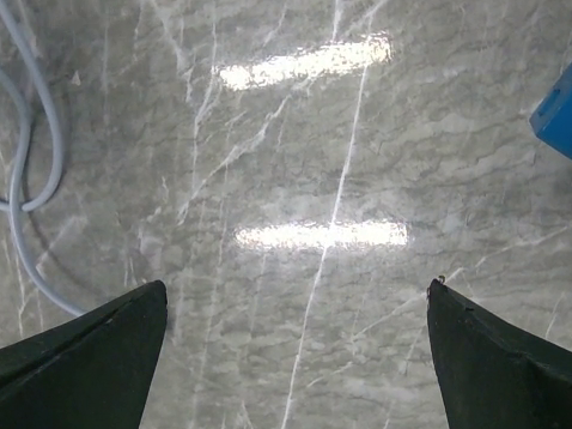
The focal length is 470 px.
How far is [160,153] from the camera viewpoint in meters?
0.340

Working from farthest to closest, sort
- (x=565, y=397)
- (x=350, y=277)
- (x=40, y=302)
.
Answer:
1. (x=40, y=302)
2. (x=350, y=277)
3. (x=565, y=397)

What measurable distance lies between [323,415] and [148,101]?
26.1 centimetres

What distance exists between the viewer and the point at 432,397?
307mm

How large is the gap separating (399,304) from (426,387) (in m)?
0.063

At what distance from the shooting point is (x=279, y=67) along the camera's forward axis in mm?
285

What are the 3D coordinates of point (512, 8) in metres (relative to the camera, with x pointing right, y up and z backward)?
(0.111, 0.100, -0.226)

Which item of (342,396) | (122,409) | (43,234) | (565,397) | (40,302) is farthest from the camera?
(40,302)

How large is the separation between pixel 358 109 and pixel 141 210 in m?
0.185

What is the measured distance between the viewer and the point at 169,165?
0.340 meters

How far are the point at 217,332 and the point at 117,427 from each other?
25.8 centimetres

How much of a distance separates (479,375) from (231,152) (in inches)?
9.62

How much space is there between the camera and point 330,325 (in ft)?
1.061

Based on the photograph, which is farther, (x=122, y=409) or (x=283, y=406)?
(x=283, y=406)

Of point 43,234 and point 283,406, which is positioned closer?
point 283,406

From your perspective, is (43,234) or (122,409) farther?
(43,234)

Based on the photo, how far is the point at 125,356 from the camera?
0.391 feet

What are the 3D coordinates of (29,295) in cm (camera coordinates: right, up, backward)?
(-24.4, -7.7, -45.4)

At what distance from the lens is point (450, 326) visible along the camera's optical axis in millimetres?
118

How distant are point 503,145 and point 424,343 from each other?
0.439 feet

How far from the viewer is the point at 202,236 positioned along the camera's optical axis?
34.6 centimetres

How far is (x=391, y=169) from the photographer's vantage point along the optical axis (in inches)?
10.79

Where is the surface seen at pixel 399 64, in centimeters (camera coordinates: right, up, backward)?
(6.2, 8.2, -25.6)
